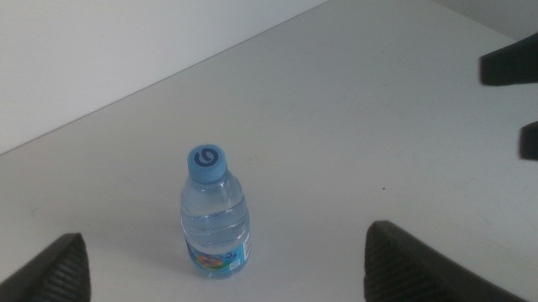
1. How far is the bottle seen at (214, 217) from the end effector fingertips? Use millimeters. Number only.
276
